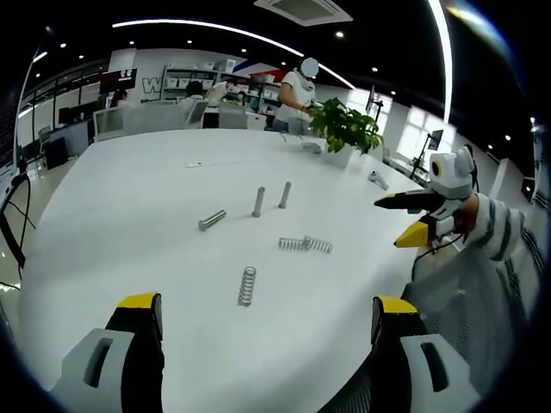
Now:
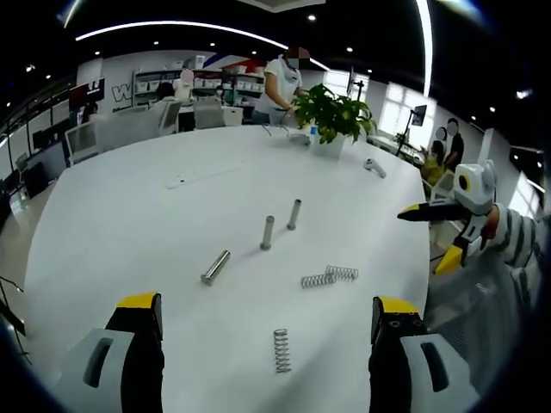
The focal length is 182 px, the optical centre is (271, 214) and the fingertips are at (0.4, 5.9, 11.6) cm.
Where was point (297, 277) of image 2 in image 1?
[276, 238]
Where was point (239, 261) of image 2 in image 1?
[232, 221]
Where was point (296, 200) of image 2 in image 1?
[287, 182]
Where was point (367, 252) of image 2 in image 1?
[348, 237]
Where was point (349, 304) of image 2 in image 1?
[318, 268]
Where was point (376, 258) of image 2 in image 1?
[355, 243]
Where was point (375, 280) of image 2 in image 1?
[349, 258]
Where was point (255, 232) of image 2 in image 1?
[250, 204]
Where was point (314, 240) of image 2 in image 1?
[300, 218]
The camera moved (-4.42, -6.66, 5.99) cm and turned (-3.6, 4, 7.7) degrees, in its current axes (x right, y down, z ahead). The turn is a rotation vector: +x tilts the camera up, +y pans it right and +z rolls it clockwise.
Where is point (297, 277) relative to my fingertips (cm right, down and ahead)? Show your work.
Match in image 1: (276, 238)
Lens distortion: small
With the camera's turn undone = (276, 238) rotated by (3.6, -4, -7.7) degrees = (266, 226)
Disparity in y = 226 − 277 = -51 px
Pixels from centre = 226 − 214 = 12 px
Depth = (focal length × move down − pixels from centre × move ahead) ÷ disparity = (182 × (-6.66) − 12 × 5.99) ÷ (-51) = (-1212.12 − 71.88) ÷ (-51) = -1284 ÷ (-51) = 25.2 cm
Right of the camera ≈ 3.7 cm
Down from the camera ≈ 9.2 cm
Offset = (right, down, depth) − fingertips = (3.7, 9.2, 25.2) − (0.4, 5.9, 11.6) = (3.3, 3.3, 13.6) cm
Is that point where the fingertips would close? no
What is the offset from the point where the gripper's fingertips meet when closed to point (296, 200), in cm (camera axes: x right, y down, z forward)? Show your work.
Match in image 1: (287, 182)
Lens distortion: small
With the camera's turn undone = (287, 182) rotated by (3.6, -4, -7.7) degrees = (269, 169)
Disparity in y = 169 − 200 = -31 px
Pixels from centre = 169 − 214 = -45 px
Depth = (focal length × move down − pixels from centre × move ahead) ÷ disparity = (182 × (-6.66) − (-45) × 5.99) ÷ (-31) = (-1212.12 − (-269.55)) ÷ (-31) = -942.57 ÷ (-31) = 30.4 cm
Right of the camera = (x − centre x) × depth ÷ focal length = (296 − 271) × 30.4 ÷ 182 = 4.2 cm
Down from the camera = (y − centre y) × depth ÷ focal length = (200 − 214) × 30.4 ÷ 182 = -2.3 cm
Offset = (right, down, depth) − fingertips = (4.2, -2.3, 30.4) − (0.4, 5.9, 11.6) = (3.8, -8.2, 18.8) cm
Is that point where the fingertips would close? no
